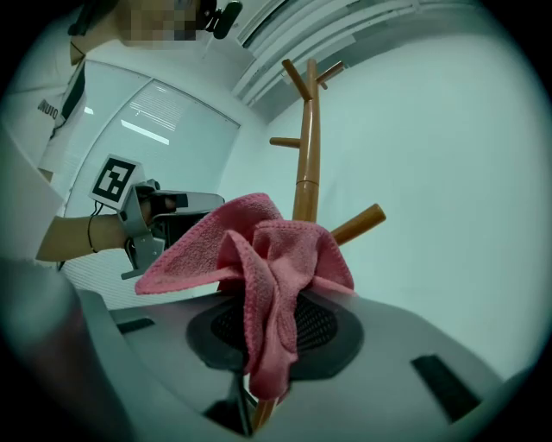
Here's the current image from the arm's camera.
Q1. distance from camera to the spot at (386, 252)? Use mm. A rough figure will do. Format: JSON
A1. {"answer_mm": 325}

Q2. The spot at (207, 238) is it farther from camera than the spot at (256, 189)? Format: JSON
A2. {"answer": false}

Q3. Depth estimate for the spot at (301, 226), please. Use mm. A rough figure will do. Format: JSON
A3. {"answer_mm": 91}

Q4. Which one is less deep in the scene, the spot at (256, 241) or the spot at (332, 211)? Format: JSON
A4. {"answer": "spot at (256, 241)"}

Q5. How far back from the lens is the spot at (201, 133)? Use mm. A rough figure will do. Format: JSON
A5. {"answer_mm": 939}

Q6. Based on this photo, what's the distance between the spot at (386, 252) and the spot at (201, 133)? Use mm. A rough figure will do. Format: JSON
A6. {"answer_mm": 1465}

Q7. Estimate the real-world distance between the spot at (207, 238) and the spot at (332, 211). Use mm. A rough figure will do. Format: JSON
A7. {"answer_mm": 522}

